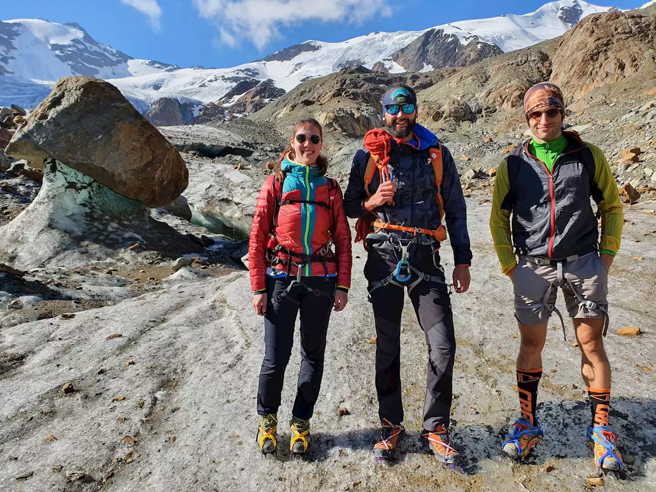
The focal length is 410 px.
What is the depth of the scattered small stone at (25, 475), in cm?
307.8
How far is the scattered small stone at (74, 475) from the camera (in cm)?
308.4
